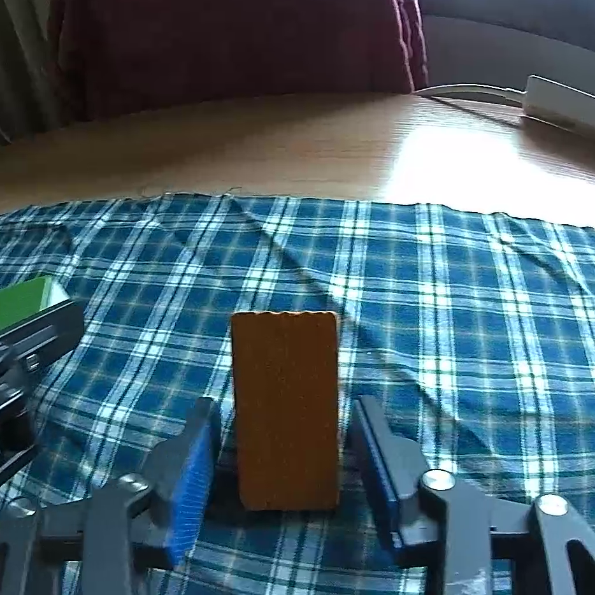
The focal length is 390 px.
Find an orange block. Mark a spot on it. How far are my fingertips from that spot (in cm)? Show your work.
Where the fingertips would meet: pixel (292, 411), depth ≈ 12.9 cm
Orange block: pixel (286, 411), depth ≈ 10.4 cm
Forward = object depth − fingertip depth = 10.4 − 12.9 = -2.5 cm
Right of the fingertips ≈ -0.2 cm
Down from the fingertips ≈ -0.7 cm
Straight-line distance = √(forward² + right² + down²) = √((-2.5)² + (-0.2)² + (-0.7)²) = 2.6 cm
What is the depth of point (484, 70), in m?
0.424
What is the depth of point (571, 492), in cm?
9.6
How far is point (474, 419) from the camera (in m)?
0.120
